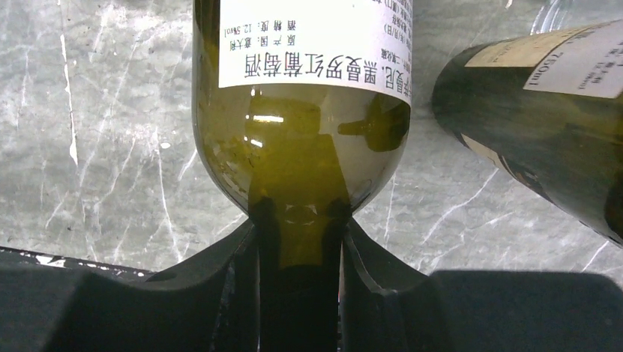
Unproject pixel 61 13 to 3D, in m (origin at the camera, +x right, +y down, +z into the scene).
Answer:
(-0.198, -0.129, 0.257)

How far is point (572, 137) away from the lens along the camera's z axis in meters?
0.098

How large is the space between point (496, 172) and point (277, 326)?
9.22 inches

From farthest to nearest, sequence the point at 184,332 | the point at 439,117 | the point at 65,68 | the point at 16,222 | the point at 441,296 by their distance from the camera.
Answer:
the point at 16,222, the point at 65,68, the point at 439,117, the point at 184,332, the point at 441,296

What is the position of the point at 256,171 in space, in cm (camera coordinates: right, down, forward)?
(-1.6, -0.1, 9.5)

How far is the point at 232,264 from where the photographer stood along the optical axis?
0.085 m

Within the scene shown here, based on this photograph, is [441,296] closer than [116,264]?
Yes

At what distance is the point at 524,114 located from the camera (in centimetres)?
12.3

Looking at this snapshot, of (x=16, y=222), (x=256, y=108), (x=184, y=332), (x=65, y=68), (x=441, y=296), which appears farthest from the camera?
(x=16, y=222)

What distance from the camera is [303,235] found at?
107 millimetres

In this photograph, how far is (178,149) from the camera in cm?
28.5

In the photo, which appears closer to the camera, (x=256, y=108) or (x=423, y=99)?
(x=256, y=108)

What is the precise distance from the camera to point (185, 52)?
0.258 m

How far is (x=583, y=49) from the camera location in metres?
0.104

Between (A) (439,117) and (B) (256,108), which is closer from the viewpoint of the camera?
(B) (256,108)

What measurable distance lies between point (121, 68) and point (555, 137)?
29.6 centimetres

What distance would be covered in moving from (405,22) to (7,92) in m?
0.346

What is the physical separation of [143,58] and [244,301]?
0.241 m

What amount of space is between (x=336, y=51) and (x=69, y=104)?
0.966 feet

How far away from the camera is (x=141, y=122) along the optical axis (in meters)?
0.280

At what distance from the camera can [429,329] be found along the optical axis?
37 mm

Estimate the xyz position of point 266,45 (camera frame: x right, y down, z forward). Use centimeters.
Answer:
(-1.1, -3.3, 8.1)

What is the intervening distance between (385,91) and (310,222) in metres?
0.046
